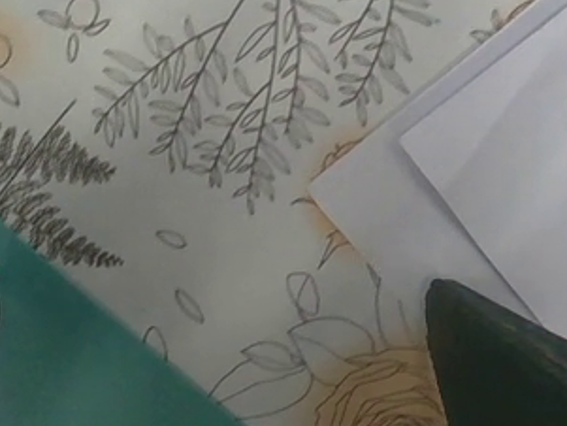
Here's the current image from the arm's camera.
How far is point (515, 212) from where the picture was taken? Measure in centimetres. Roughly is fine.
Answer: about 15 cm
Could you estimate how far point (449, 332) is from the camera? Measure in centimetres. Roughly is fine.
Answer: about 14 cm
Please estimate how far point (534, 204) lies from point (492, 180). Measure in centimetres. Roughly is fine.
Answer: about 1 cm
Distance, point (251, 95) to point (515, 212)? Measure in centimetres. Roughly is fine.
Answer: about 6 cm
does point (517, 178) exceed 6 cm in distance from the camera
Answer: yes
